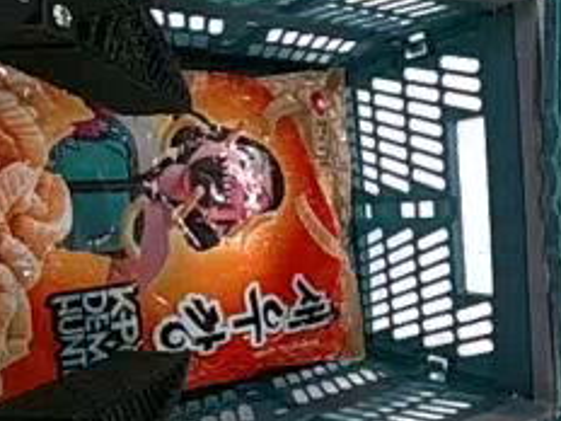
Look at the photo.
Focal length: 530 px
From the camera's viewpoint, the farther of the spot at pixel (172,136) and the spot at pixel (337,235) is the spot at pixel (337,235).
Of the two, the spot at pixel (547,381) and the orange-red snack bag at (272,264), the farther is the orange-red snack bag at (272,264).
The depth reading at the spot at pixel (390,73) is 29.1 cm.
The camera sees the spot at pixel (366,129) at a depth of 31.2 cm.
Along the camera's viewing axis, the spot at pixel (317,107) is 29.3 cm out.
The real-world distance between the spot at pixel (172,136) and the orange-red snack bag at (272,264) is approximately 7.5 cm.
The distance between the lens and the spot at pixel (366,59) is 30.1 cm.
